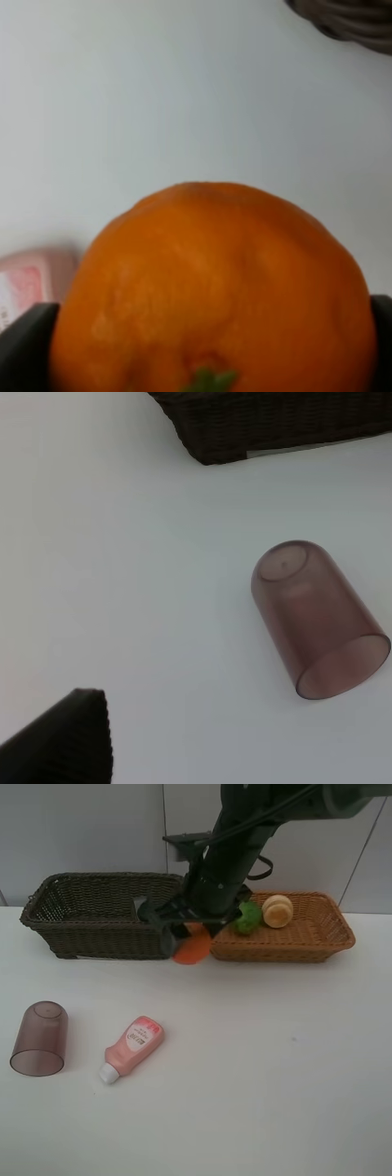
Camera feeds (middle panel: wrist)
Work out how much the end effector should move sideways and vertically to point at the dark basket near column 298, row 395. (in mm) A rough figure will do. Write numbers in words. Seventeen millimetres to the right, then twenty-four millimetres up
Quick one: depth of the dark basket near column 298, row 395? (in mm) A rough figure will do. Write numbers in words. Four hundred fifty-one millimetres
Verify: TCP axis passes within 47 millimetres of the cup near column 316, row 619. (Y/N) N
